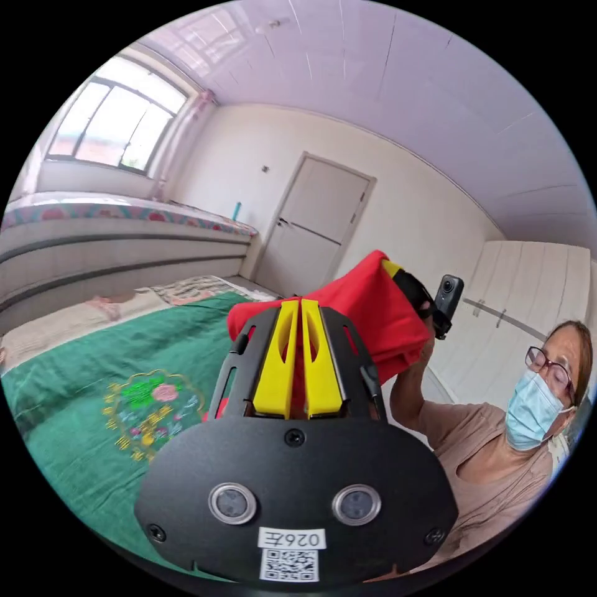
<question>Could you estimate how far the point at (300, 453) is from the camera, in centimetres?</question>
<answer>4.2</answer>
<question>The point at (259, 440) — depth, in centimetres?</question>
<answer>4.5</answer>
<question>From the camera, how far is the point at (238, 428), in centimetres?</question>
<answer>4.8</answer>
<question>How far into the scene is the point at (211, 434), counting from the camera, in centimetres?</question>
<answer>4.4</answer>
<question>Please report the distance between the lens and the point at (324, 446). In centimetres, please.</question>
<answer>4.4</answer>
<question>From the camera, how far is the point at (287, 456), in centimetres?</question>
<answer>4.1</answer>
